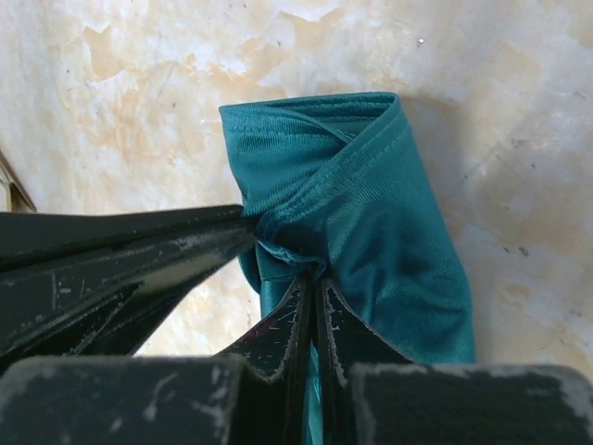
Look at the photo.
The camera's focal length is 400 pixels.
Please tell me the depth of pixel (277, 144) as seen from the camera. Close to 11.9cm.
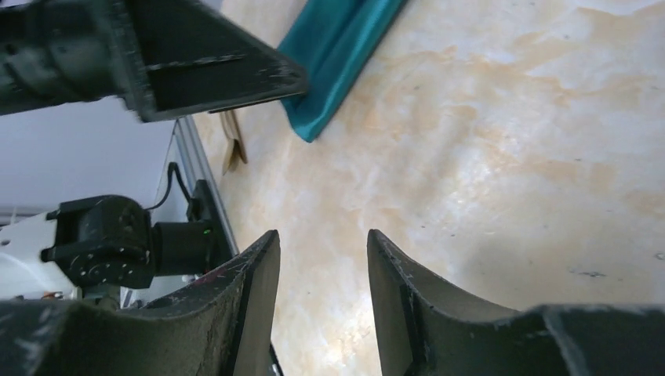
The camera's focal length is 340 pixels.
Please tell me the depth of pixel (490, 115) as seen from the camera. Close to 15.7cm.
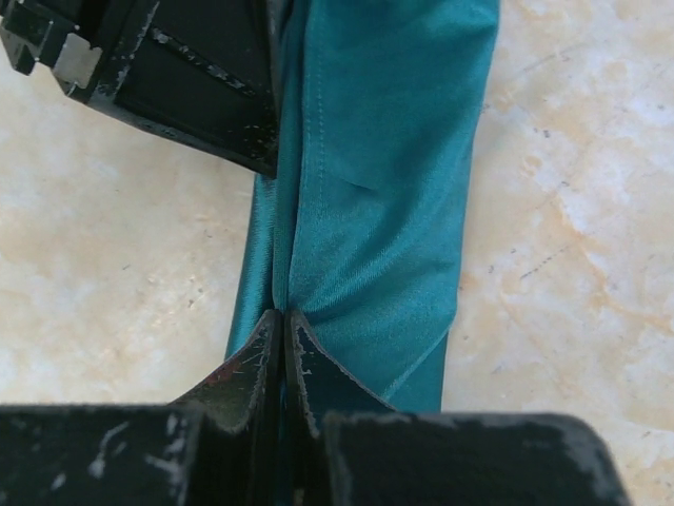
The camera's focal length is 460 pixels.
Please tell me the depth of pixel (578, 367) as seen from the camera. Close to 20.2cm.
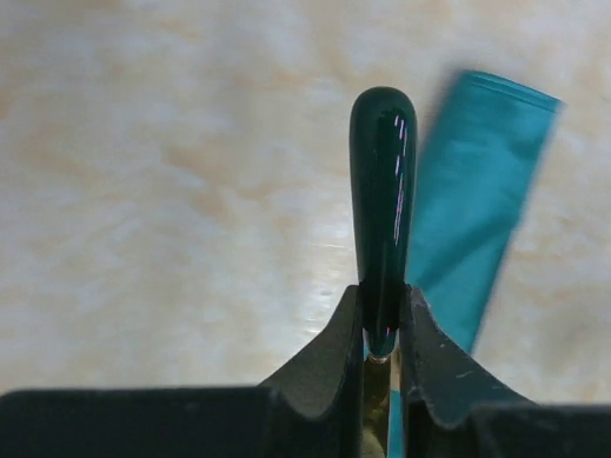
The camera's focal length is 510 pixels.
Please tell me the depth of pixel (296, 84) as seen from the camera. Close to 26.7cm.
